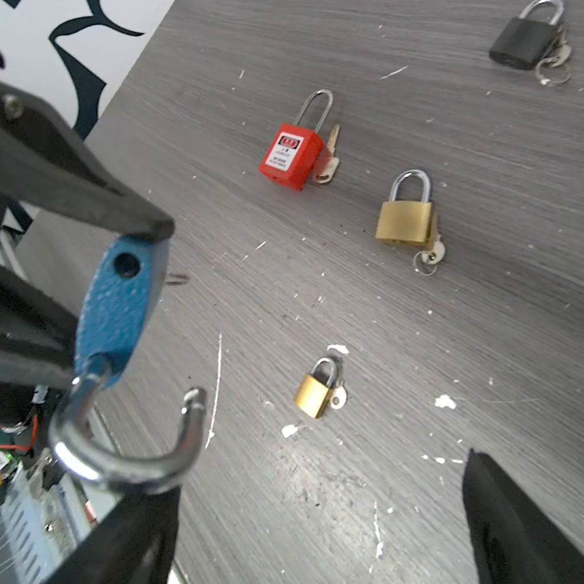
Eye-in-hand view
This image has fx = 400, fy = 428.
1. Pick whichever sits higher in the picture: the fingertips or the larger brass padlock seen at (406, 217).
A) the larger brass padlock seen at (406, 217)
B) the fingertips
A
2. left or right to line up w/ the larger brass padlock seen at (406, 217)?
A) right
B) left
A
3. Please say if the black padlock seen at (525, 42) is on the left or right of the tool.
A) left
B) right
B
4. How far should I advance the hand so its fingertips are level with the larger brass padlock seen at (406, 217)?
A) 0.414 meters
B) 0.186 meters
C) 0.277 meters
B
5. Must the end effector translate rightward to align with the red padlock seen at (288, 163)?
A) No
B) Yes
A
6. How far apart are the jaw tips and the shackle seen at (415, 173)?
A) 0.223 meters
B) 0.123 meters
A
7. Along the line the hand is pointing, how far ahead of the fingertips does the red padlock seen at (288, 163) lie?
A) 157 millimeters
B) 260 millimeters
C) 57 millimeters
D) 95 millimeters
B
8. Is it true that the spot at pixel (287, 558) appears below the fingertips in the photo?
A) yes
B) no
A
